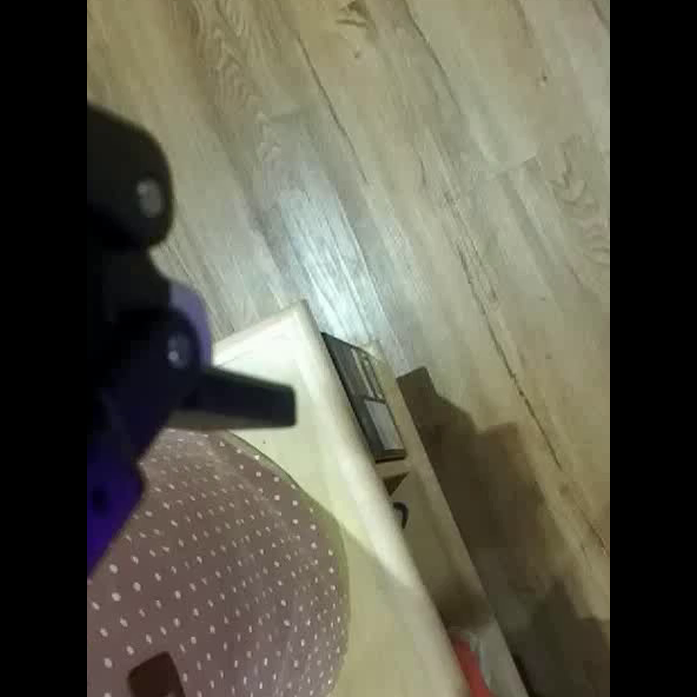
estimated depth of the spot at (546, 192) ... 1.2 metres.
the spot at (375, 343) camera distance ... 1.2 metres.
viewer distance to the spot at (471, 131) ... 1.2 metres.
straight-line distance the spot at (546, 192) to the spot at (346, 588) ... 0.7 metres.
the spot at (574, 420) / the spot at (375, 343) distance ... 0.3 metres.
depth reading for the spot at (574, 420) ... 1.2 metres.
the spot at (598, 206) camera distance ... 1.2 metres.
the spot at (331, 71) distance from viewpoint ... 1.3 metres.
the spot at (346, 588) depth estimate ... 0.7 metres.
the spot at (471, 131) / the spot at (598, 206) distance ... 0.2 metres.
